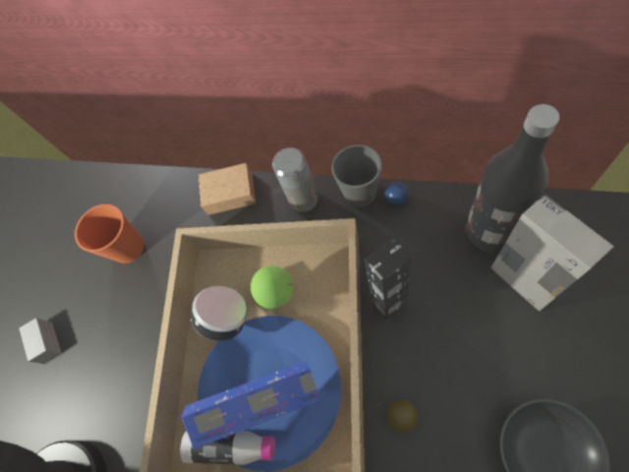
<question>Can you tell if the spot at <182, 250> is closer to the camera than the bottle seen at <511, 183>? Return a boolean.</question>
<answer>False</answer>
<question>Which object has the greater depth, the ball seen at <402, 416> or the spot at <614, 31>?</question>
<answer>The spot at <614, 31>.</answer>
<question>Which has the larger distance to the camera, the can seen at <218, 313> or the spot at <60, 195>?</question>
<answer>The spot at <60, 195>.</answer>
